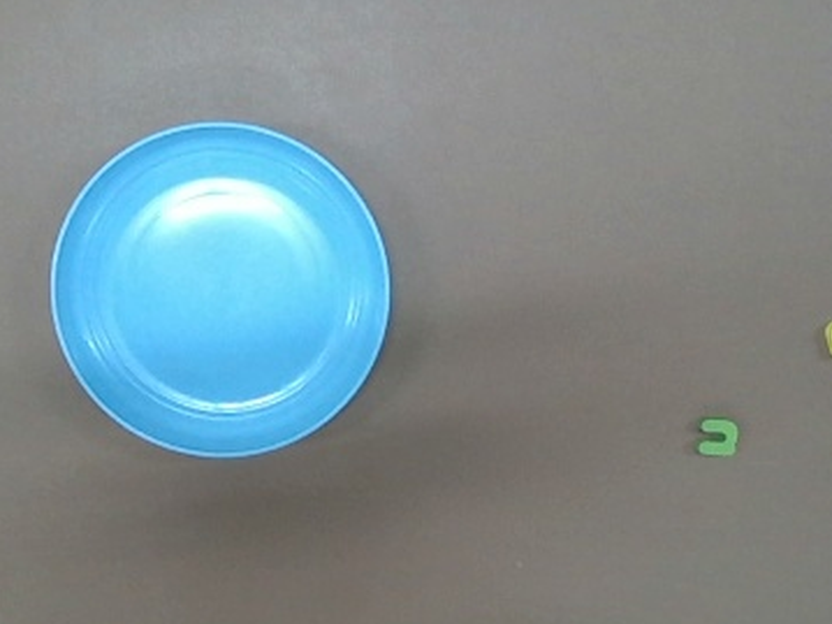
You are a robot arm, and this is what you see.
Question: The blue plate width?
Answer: 19.6 cm

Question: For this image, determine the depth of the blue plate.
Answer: 54.3 cm

